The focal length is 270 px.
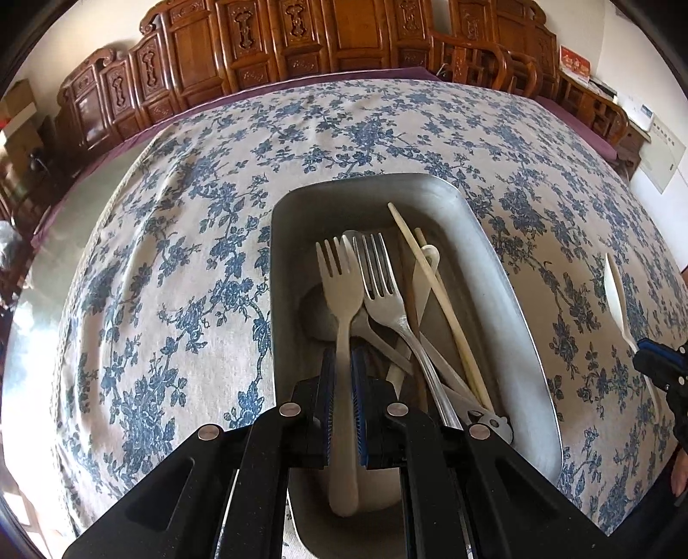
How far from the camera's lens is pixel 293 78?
2.769 ft

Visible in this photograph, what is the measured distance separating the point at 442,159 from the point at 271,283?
0.248 m

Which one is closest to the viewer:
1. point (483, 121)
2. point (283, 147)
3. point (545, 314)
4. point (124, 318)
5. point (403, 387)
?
point (403, 387)

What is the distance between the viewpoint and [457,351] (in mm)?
154

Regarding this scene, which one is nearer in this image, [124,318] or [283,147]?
[124,318]

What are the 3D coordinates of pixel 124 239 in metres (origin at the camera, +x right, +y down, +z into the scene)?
(-0.273, -0.067, 0.240)

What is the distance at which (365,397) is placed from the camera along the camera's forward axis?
0.289ft

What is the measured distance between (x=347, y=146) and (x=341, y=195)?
0.152 meters

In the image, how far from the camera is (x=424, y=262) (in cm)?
16.6

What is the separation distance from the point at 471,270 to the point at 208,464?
0.169 m

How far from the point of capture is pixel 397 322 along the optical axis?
152mm

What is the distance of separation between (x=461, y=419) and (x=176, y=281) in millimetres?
239

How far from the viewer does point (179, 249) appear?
21.8 centimetres

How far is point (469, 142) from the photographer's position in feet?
0.922

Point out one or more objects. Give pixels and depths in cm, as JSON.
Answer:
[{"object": "pale fork", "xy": [342, 301], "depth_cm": 15.5}, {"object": "metal tray", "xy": [489, 282], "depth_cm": 13.6}]

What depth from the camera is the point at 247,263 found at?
0.201 meters

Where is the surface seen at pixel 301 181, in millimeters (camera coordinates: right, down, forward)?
(-42, -112, 248)

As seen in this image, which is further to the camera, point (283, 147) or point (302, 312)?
point (283, 147)
